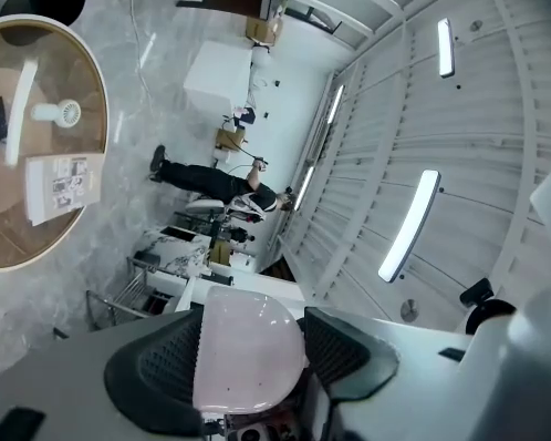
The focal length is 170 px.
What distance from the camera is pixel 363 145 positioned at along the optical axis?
3039 millimetres

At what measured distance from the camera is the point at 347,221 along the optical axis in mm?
2941

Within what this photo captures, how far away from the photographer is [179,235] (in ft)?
6.350

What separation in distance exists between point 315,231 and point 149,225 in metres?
3.287

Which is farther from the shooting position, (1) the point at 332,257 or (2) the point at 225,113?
(1) the point at 332,257

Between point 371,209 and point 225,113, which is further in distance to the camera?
point 371,209

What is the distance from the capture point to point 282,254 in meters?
4.622

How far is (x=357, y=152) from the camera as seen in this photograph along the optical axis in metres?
3.160

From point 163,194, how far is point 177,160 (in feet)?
1.802

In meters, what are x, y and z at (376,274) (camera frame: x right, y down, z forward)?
(1.350, 0.692, 2.004)

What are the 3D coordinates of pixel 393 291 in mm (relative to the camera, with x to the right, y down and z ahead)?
(1399, 813, 1679)

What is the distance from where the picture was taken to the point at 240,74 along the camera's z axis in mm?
1588

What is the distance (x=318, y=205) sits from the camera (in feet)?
13.570

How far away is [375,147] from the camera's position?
268.8cm

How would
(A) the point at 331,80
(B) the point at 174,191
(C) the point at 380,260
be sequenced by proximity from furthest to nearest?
1. (A) the point at 331,80
2. (B) the point at 174,191
3. (C) the point at 380,260

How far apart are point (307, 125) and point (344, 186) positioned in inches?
110.65

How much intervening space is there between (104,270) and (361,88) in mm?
5708

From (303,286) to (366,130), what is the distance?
3350 millimetres

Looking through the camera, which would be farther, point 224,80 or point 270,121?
point 270,121

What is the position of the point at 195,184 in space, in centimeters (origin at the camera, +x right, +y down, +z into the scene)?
(-83.0, -38.5, 159.9)

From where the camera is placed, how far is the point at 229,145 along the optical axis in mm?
4207

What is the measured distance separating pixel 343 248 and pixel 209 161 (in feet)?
12.619

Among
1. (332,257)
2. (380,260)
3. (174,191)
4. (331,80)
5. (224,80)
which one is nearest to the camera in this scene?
(224,80)
